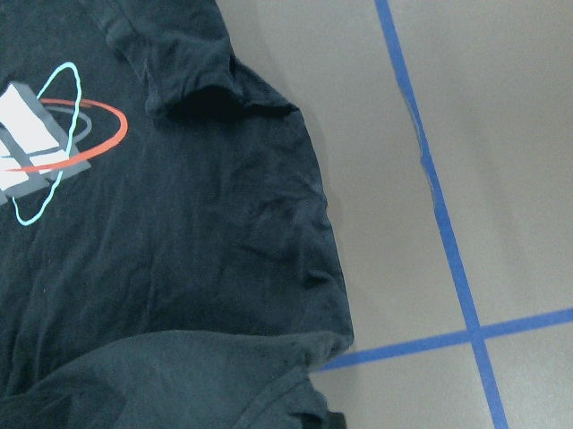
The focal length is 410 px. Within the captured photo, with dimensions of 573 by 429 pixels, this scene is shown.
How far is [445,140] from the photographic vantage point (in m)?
0.325

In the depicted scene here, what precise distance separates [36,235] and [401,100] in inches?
13.93

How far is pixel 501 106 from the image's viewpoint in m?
0.316

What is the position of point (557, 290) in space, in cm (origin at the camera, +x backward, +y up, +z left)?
(-30.6, -5.8, -20.0)

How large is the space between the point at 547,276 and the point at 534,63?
161mm

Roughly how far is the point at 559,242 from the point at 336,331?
17.9cm

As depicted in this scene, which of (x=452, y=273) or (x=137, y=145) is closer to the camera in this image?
(x=452, y=273)

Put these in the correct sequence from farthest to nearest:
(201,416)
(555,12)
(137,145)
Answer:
(137,145) → (555,12) → (201,416)

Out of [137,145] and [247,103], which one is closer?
[247,103]

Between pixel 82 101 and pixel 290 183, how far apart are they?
21.8 centimetres

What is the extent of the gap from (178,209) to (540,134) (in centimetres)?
29.6

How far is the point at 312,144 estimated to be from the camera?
1.132 ft

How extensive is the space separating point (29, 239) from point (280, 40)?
0.299 metres

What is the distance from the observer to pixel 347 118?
34.4 centimetres

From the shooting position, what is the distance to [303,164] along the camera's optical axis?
1.131 ft

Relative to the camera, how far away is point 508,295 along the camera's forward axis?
31.4 cm

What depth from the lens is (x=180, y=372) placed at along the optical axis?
0.241 meters

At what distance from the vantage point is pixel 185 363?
24.2cm

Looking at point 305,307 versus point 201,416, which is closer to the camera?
point 201,416

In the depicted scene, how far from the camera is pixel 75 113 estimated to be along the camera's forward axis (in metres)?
0.393

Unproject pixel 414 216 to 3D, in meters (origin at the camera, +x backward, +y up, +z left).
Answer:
(-0.331, -0.003, -0.102)

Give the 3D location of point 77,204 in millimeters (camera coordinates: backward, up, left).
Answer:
(-386, 8, 196)

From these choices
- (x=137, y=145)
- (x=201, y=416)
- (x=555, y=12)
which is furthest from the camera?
(x=137, y=145)
